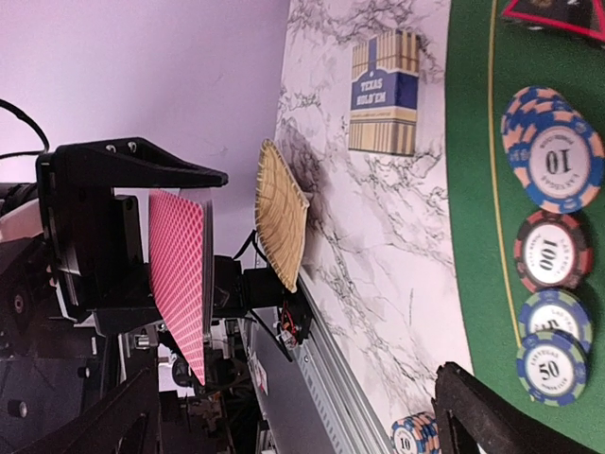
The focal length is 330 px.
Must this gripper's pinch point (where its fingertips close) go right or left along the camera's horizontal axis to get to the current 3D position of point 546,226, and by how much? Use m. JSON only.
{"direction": "right", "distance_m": 0.109}

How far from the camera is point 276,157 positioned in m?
0.440

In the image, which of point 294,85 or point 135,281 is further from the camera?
point 294,85

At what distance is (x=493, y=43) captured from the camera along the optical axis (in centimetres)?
13.3

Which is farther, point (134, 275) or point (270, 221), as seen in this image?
point (270, 221)

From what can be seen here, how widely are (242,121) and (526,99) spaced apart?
0.517 metres

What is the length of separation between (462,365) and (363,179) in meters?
0.175

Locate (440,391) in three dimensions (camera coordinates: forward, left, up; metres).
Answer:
(0.089, -0.048, -0.054)

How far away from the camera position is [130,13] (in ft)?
1.348

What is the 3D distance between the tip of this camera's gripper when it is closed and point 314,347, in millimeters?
337

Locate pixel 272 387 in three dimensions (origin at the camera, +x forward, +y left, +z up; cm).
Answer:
(64.3, 4.7, -35.0)

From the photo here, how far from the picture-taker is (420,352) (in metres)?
0.210

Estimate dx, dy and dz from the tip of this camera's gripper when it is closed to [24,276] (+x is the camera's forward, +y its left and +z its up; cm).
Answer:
(0.3, 10.8, 3.1)

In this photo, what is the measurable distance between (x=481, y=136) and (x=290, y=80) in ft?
1.198

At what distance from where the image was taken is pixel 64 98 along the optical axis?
0.443 metres

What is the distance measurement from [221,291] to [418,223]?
30.1 centimetres

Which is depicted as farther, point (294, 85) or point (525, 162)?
point (294, 85)

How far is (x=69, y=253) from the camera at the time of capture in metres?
0.144

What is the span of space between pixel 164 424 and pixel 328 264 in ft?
11.780

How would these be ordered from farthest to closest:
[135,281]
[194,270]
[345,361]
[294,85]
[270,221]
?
[270,221]
[294,85]
[345,361]
[135,281]
[194,270]

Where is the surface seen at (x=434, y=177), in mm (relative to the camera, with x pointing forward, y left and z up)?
(196, -90, 31)

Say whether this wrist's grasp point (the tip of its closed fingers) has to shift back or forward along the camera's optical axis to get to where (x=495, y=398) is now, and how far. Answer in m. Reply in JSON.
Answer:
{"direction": "back", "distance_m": 0.027}

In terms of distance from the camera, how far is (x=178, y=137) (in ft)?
1.809

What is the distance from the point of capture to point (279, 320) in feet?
1.770

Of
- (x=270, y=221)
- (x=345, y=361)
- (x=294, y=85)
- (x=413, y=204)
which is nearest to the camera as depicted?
(x=413, y=204)

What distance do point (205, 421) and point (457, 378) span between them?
11.406 ft

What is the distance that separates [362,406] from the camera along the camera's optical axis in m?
0.286
